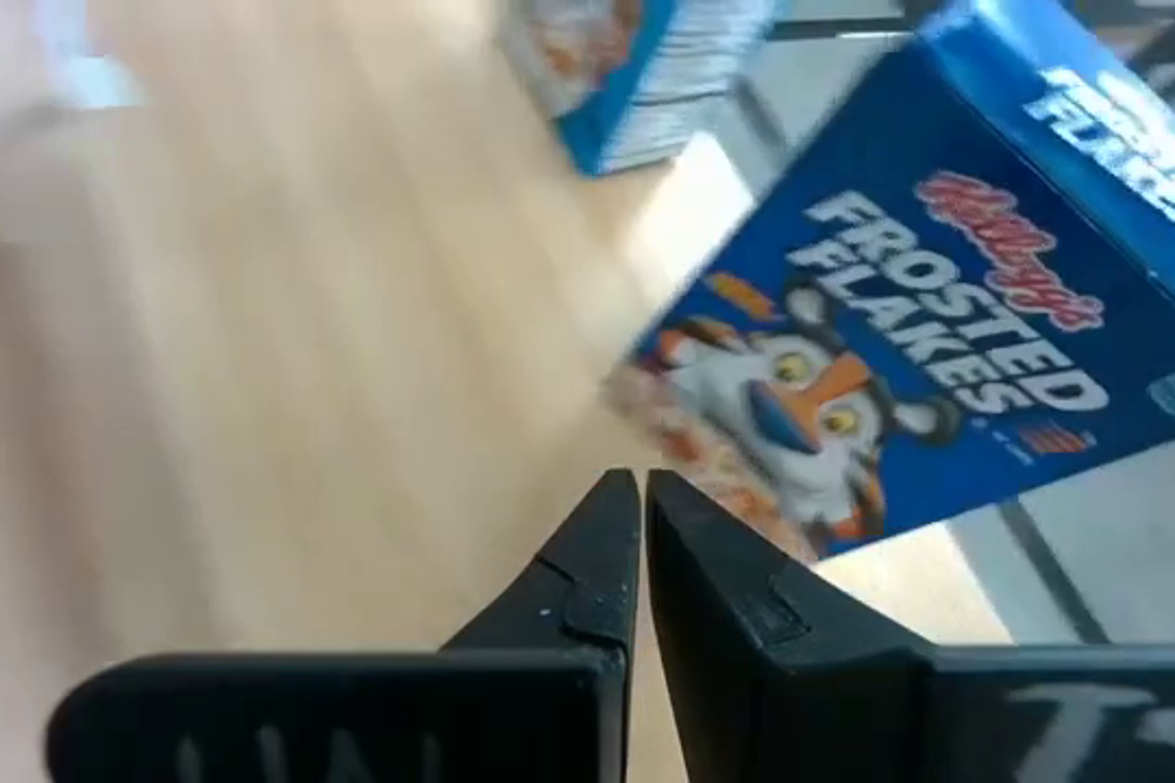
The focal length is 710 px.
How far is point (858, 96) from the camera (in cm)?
10.7
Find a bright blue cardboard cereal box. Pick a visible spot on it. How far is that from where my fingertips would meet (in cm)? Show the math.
Where the fingertips would meet: pixel (655, 509), depth: about 10.9 cm
Bright blue cardboard cereal box: pixel (986, 307), depth: about 11.3 cm
Ahead = object depth - fingertip depth = 11.3 - 10.9 = 0.4 cm
Right of the fingertips: about 5.4 cm
Down from the fingertips: about -3.1 cm
Straight-line distance = sqrt(ahead^2 + right^2 + down^2) = sqrt(0.4^2 + 5.4^2 + (-3.1)^2) = 6.2 cm
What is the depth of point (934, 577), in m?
0.215
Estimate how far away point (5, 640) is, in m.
0.169
